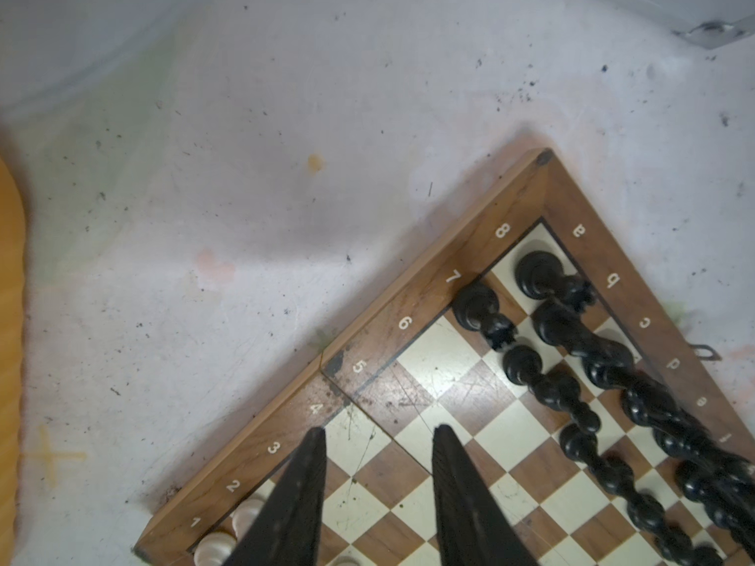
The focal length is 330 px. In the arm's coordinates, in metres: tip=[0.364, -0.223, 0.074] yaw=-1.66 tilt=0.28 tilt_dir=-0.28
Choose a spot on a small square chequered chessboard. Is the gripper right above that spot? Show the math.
Small square chequered chessboard: at (380, 345)
Where the gripper would land: (373, 368)
Gap right in the picture ~ 0.003 m
Gap up in the picture ~ 0.009 m
Picture right, in the arm's axes = (cos(yaw), sin(yaw)) = (cos(-1.66), sin(-1.66)) = (-0.089, -0.996)
Picture up, in the arm's axes = (-sin(yaw), cos(yaw)) = (0.996, -0.089)
Move = gap right * picture right + gap up * picture up = 0.003 * (-0.089, -0.996) + 0.009 * (0.996, -0.089) = (0.009, -0.004) m
New position = tip + move = (0.364, -0.223) + (0.009, -0.004) = (0.373, -0.227) m
Length of the move = sqrt(0.009**2 + (-0.004)**2) = 0.010 m
Lined up (within 0.02 m)? 0.010 < 0.02, so yes
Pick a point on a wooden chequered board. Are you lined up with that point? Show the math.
Wooden chequered board: at (404, 322)
Where the gripper would land: (373, 368)
Gap right in the picture ~ 0.012 m
Gap up in the picture ~ 0.018 m
Picture right, in the arm's axes = (cos(yaw), sin(yaw)) = (cos(-1.66), sin(-1.66)) = (-0.089, -0.996)
Picture up, in the arm's axes = (-sin(yaw), cos(yaw)) = (0.996, -0.089)
Move = gap right * picture right + gap up * picture up = 0.012 * (-0.089, -0.996) + 0.018 * (0.996, -0.089) = (0.017, -0.014) m
New position = tip + move = (0.364, -0.223) + (0.017, -0.014) = (0.381, -0.237) m
Length of the move = sqrt(0.017**2 + (-0.014)**2) = 0.022 m
Lined up (within 0.02 m)? 0.022 >= 0.02, so no
